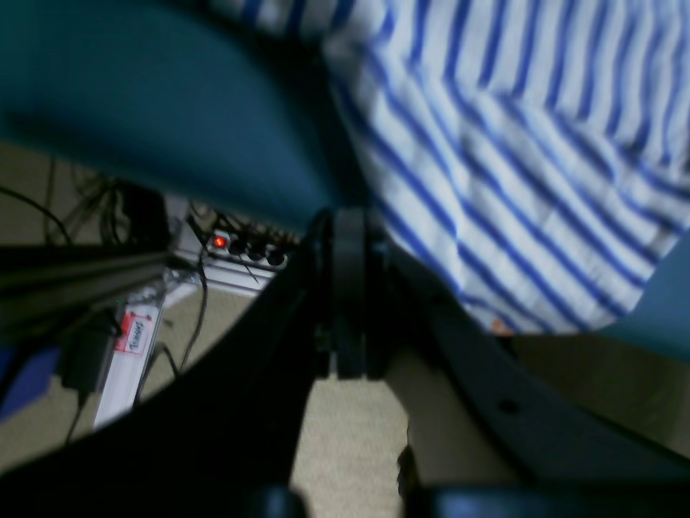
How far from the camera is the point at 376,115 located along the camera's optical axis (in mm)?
158

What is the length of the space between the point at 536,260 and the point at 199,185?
0.161 meters

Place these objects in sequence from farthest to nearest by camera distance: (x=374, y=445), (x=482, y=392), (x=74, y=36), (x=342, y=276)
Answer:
(x=374, y=445)
(x=74, y=36)
(x=342, y=276)
(x=482, y=392)

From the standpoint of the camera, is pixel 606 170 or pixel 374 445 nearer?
pixel 606 170

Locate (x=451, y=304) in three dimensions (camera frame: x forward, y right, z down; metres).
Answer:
(0.080, 0.022, 0.009)

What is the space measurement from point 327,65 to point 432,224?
0.079m

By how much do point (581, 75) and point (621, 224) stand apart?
0.255ft

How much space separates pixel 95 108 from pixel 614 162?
238 mm

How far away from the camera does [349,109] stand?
16.0 centimetres

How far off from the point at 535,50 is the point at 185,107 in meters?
0.158

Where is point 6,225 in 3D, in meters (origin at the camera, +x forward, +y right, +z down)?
(0.754, -0.636, -0.063)

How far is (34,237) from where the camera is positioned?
0.764m

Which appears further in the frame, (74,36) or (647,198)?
(647,198)

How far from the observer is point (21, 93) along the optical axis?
0.153 metres

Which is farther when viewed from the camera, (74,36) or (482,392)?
(74,36)

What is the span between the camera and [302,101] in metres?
0.170

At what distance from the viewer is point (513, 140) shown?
0.181m

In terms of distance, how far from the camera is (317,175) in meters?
0.175

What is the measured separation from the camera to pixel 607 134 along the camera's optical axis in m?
0.194

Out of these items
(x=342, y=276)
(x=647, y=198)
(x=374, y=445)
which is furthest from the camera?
(x=374, y=445)

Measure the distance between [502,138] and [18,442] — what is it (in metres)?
1.045

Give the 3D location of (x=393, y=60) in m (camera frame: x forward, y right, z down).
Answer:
(0.159, 0.020, -0.080)

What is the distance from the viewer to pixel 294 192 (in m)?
0.174
